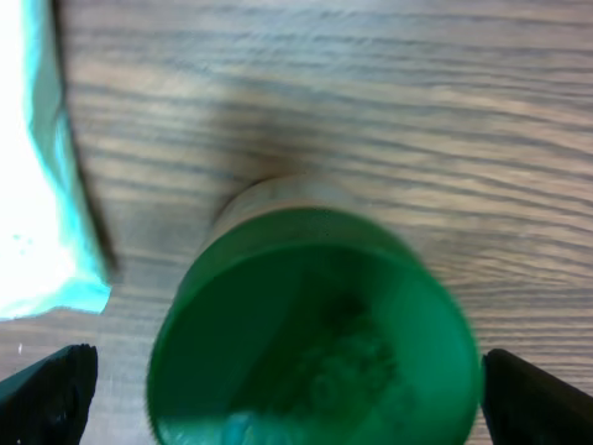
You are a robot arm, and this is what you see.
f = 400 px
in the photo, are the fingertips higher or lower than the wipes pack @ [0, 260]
Lower
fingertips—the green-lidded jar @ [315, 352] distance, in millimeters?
~26 mm
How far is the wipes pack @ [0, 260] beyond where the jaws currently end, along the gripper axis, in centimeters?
~4.5 cm
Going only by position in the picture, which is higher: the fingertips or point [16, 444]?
The fingertips
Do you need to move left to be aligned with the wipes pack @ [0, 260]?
Yes
